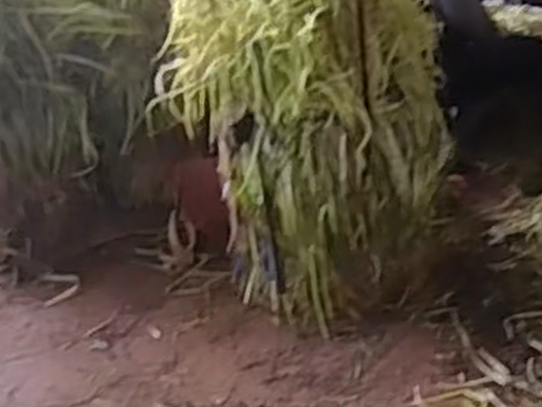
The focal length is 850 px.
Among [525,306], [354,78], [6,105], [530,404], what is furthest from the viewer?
[6,105]

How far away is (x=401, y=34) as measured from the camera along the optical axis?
4.890 ft

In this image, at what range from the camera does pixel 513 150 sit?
2.38 m

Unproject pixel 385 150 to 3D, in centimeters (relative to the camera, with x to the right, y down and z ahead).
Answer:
(19.8, -9.1, 146.8)

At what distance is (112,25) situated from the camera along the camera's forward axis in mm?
2009

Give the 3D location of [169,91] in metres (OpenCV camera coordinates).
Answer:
(-0.177, -0.198, 1.589)

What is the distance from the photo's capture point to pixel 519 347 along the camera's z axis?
1.45m

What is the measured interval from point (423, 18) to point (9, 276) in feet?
3.34

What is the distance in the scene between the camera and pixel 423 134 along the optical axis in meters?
1.50

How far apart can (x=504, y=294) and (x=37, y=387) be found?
90.3 cm

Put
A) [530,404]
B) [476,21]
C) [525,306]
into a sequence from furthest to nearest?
[476,21] → [525,306] → [530,404]

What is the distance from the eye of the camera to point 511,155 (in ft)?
7.83

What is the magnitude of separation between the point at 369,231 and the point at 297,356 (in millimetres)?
257

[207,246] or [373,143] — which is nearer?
[373,143]

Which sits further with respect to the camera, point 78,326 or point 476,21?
point 476,21

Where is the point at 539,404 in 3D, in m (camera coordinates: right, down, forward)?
(0.419, 0.314, 1.281)

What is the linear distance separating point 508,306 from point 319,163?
481mm

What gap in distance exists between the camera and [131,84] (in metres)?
2.05

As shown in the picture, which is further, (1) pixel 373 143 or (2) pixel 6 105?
(2) pixel 6 105

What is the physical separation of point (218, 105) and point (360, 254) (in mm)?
368

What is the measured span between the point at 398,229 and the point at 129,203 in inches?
31.35

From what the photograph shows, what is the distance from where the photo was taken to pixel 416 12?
1499 mm

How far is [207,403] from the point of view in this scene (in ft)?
4.60
